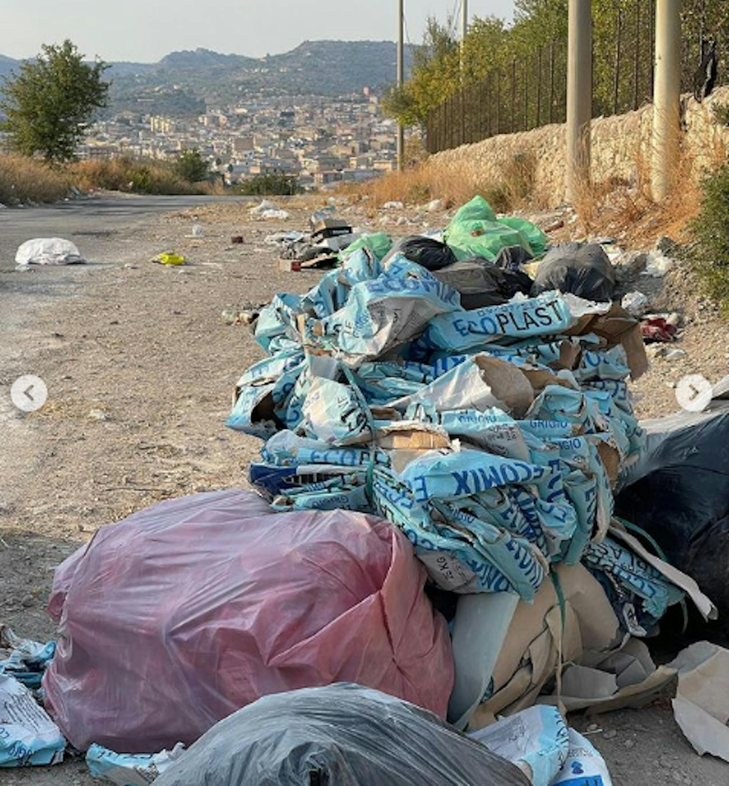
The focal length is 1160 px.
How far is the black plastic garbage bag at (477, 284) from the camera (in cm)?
361.7
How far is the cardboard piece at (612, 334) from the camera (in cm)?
337.9
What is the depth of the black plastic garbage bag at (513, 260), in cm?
628.5
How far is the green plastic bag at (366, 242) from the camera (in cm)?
501.6
